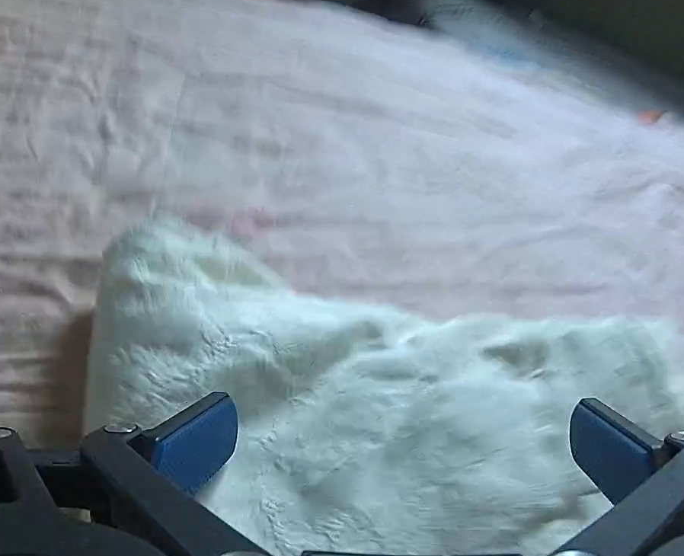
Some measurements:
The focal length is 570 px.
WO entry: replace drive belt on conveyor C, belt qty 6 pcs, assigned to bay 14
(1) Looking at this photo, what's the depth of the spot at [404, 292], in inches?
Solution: 11.6 inches.
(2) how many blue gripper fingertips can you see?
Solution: two
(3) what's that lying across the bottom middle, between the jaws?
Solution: It's a fluffy, whitish piece of fabric.
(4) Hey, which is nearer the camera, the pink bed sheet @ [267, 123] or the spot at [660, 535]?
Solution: The spot at [660, 535], it seems.
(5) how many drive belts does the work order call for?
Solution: It calls for 6 pcs.
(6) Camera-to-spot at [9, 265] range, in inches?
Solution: 8.5 inches from the camera.
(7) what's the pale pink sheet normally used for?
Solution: covering a bed
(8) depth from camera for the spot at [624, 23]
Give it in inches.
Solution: Somewhere near 53.1 inches.
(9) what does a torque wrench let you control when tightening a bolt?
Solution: the torque applied to it
